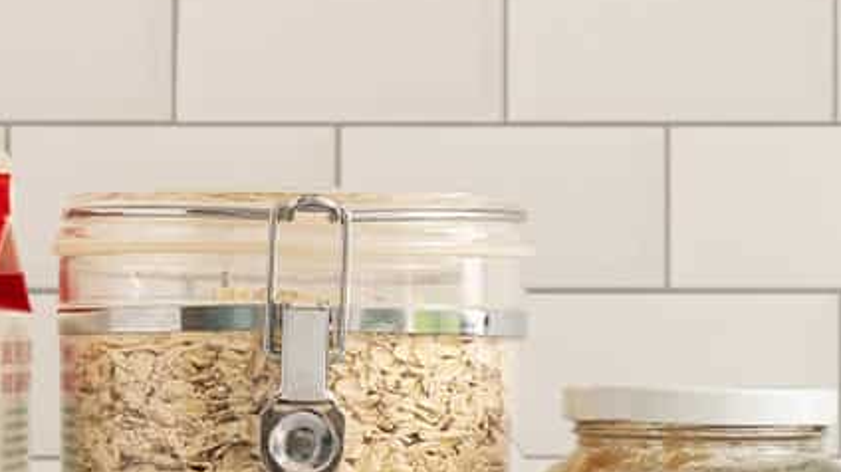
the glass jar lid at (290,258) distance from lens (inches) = 38.5
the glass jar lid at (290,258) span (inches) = 4.8
